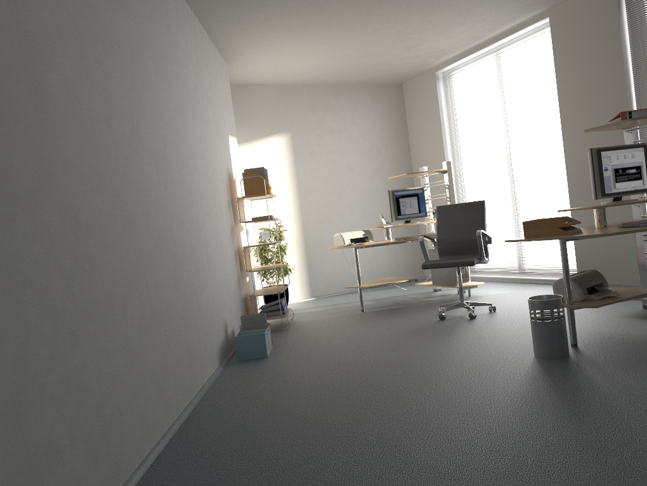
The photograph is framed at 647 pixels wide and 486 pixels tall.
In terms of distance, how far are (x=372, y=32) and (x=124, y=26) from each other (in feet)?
11.8

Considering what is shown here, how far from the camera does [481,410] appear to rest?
9.00 ft

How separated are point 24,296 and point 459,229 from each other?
14.2ft

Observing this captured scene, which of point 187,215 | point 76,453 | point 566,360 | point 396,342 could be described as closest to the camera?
point 76,453

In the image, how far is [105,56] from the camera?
2720 mm

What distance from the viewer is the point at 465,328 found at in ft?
15.4

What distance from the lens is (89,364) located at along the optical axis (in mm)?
2152

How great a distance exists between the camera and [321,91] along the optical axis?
26.2 feet

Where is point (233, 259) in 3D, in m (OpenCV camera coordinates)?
(-0.87, 0.16, 5.44)

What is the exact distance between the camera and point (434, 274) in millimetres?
6642

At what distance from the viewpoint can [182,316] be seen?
347cm

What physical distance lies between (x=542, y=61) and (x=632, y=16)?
1207mm

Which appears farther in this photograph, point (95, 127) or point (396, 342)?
point (396, 342)

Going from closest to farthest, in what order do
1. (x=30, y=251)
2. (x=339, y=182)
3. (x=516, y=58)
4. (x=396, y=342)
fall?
(x=30, y=251)
(x=396, y=342)
(x=516, y=58)
(x=339, y=182)

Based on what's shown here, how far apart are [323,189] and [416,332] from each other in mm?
3628

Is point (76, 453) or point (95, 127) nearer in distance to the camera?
point (76, 453)

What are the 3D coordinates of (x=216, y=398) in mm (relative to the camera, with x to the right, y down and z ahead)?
(-671, 971, 3531)

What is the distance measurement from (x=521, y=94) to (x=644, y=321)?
3.54 meters

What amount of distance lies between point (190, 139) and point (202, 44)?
4.57 ft

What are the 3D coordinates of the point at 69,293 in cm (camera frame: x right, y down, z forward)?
(-93, 18, 206)

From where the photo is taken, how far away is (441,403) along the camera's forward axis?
2.92 m

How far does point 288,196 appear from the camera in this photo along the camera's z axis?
7.72 m

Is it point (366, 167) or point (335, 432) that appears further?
point (366, 167)
